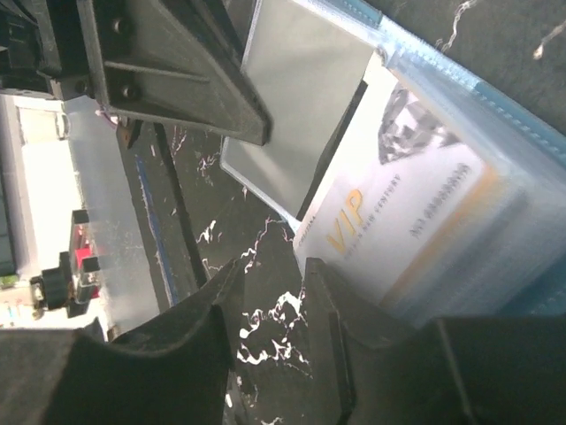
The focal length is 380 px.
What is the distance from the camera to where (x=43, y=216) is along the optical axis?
2.110 meters

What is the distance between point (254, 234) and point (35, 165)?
7.998ft

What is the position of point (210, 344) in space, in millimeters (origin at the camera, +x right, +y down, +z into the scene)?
(-14, 25, 72)

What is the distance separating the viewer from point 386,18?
0.134m

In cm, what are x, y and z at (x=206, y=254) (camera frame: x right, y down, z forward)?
(-6.0, 3.3, 29.9)

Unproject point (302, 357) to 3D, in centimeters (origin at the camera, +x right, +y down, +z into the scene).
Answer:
(1.0, 7.9, 20.8)

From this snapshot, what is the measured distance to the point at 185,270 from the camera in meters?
0.350

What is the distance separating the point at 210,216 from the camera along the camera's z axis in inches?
11.19

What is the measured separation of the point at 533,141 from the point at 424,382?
0.089 metres

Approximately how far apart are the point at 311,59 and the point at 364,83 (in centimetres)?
3.0

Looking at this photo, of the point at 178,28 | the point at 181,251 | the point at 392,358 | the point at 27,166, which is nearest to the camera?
the point at 392,358

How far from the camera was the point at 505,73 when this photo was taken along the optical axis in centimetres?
10.7

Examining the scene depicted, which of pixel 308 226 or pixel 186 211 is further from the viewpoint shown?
pixel 186 211

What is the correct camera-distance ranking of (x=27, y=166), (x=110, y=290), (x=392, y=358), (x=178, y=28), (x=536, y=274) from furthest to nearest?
1. (x=27, y=166)
2. (x=110, y=290)
3. (x=178, y=28)
4. (x=536, y=274)
5. (x=392, y=358)

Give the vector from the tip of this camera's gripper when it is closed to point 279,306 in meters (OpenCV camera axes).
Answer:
(0.002, 0.033, 0.071)

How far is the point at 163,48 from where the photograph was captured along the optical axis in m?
0.172

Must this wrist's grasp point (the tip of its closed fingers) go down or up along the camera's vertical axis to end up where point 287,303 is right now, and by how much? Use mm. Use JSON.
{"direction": "down", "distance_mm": 30}

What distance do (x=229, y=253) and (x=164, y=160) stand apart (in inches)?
5.74

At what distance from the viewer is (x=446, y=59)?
0.118m

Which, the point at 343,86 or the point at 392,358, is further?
the point at 343,86

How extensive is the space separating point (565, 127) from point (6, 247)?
242.2 centimetres

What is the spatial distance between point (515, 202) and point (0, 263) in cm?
239.6

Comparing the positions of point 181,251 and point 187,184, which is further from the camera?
point 181,251

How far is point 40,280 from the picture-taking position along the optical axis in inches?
38.91

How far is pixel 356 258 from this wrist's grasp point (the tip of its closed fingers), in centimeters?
3.4

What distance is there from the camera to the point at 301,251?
161 mm

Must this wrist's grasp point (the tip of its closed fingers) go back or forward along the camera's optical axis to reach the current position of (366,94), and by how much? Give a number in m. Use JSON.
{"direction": "back", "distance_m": 0.025}
